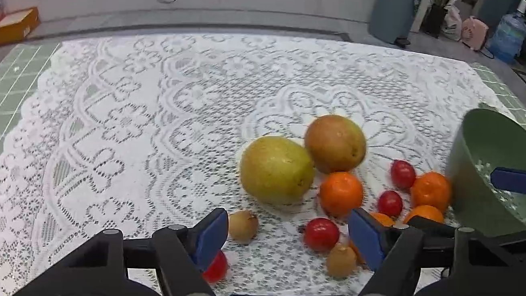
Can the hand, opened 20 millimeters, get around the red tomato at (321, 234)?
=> no
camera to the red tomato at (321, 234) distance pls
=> 249 millimeters
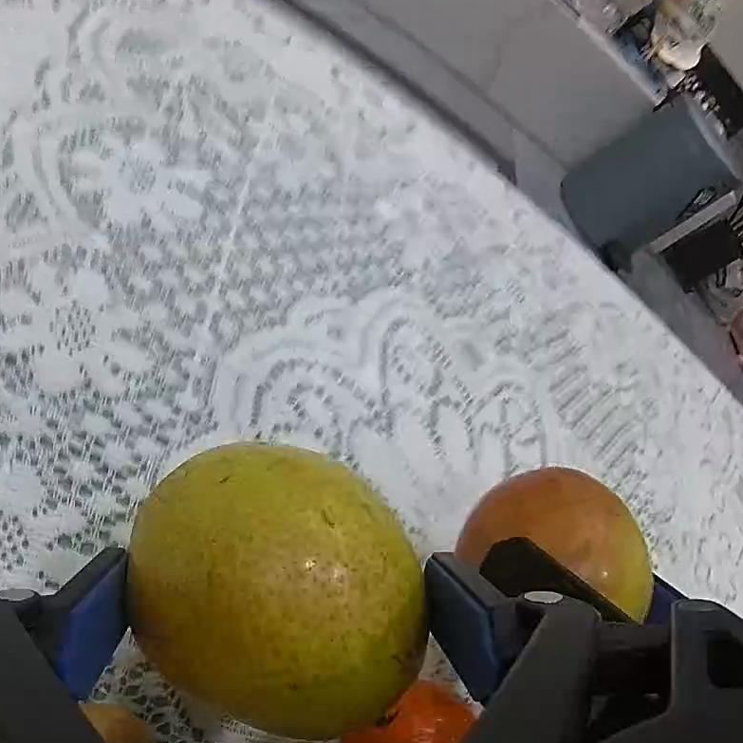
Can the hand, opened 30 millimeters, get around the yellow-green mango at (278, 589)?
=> no
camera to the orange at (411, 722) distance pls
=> 191 millimeters
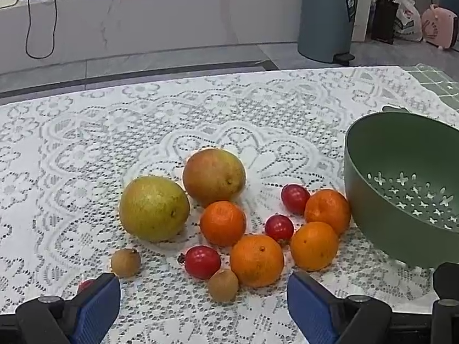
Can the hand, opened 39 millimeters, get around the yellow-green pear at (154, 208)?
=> no
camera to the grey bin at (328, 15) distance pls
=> 1629 millimeters
